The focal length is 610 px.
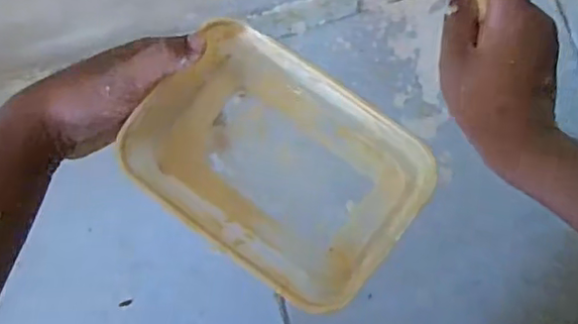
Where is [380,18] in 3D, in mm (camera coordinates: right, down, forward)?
(104, -164, 699)

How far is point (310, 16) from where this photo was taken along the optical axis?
2.272 feet

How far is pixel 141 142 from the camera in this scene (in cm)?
39.3

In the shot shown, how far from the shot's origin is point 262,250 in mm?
381

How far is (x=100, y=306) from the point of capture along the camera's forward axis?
2.200 feet

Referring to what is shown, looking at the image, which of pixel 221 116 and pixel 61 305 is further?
pixel 61 305

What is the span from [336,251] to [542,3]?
18.14 inches

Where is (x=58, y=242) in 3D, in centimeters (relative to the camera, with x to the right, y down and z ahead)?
(-25.2, 8.8, 66.3)

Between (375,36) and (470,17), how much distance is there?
300 millimetres

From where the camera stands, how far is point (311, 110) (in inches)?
16.19

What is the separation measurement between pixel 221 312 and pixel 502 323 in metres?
0.303

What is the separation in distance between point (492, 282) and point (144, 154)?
435 mm

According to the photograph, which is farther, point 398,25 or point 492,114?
point 398,25

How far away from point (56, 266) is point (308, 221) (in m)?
0.374

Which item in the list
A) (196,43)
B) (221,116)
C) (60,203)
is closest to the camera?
(196,43)

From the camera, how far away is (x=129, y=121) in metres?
0.369

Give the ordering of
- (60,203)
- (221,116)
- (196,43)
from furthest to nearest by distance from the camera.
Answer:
(60,203), (221,116), (196,43)

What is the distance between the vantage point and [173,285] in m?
0.681

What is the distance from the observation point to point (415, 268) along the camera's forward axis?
0.671 m

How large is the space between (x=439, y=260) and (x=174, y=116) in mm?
387

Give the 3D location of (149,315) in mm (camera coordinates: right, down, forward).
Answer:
(-155, 171, 675)

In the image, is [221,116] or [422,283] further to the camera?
[422,283]

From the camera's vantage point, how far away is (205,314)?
2.221ft
